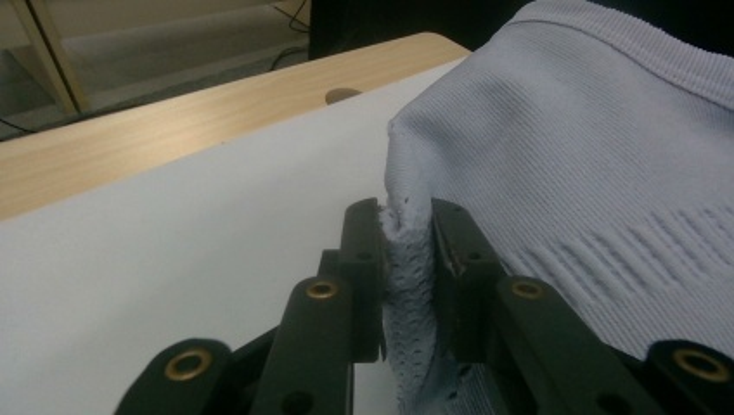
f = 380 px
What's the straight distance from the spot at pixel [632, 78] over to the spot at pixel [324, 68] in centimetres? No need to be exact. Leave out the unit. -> 34
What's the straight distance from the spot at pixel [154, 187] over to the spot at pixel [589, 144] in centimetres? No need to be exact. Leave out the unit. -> 24
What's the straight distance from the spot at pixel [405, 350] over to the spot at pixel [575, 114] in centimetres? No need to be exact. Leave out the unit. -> 9
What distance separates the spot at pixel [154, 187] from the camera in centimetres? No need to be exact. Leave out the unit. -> 24
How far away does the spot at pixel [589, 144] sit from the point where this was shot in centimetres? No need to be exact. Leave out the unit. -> 11
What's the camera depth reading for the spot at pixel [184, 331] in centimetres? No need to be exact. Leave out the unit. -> 19
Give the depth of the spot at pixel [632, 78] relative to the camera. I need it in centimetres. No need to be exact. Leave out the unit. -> 13
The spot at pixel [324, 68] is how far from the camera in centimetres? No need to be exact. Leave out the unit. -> 42
